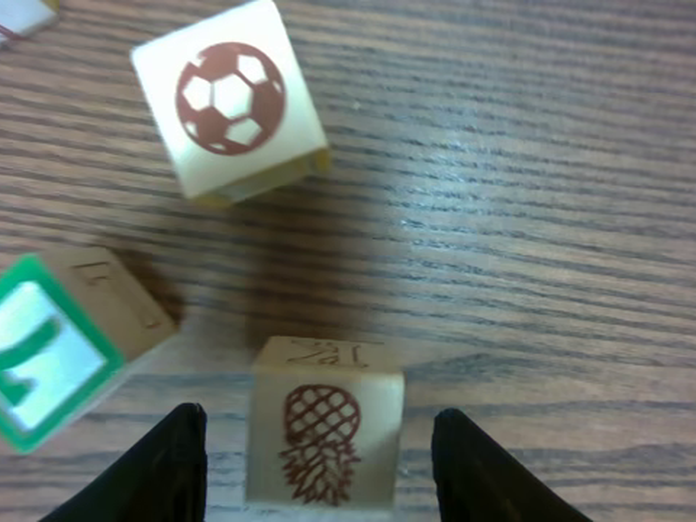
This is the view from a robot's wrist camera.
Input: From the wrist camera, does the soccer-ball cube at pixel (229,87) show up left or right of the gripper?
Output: Left
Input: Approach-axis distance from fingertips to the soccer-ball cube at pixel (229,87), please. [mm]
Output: About 22 millimetres
